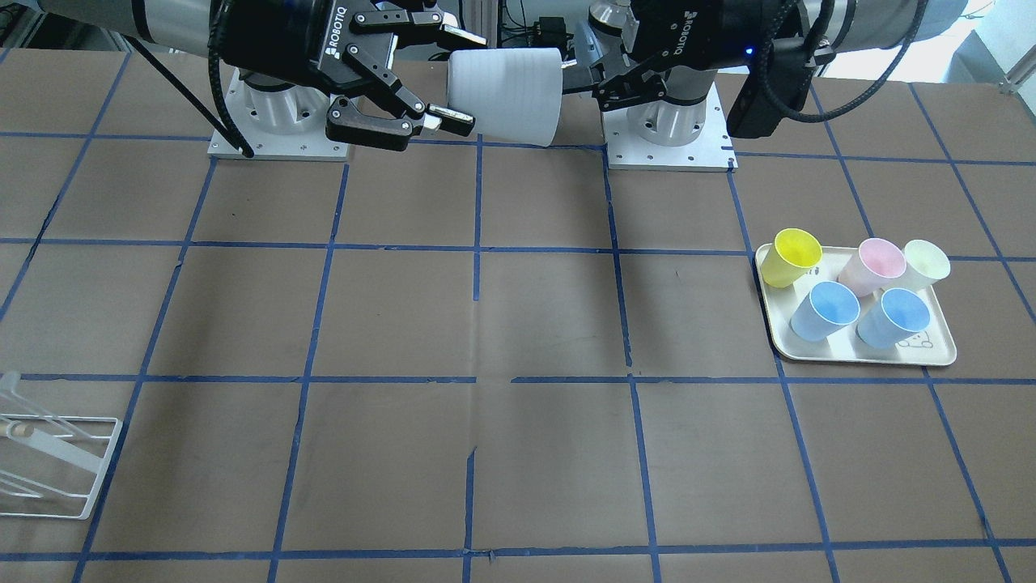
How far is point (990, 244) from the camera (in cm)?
103.1
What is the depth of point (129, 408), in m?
0.803
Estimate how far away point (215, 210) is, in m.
0.987
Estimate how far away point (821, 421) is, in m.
0.839
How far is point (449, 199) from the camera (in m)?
1.025
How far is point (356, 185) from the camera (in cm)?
103.0
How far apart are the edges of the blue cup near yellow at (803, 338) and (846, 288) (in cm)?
9.9
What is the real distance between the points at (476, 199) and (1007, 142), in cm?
109.4
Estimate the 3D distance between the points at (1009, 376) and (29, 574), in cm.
141.4
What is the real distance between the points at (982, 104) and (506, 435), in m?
1.256
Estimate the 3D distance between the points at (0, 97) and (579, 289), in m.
1.175
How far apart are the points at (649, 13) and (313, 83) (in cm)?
24.4
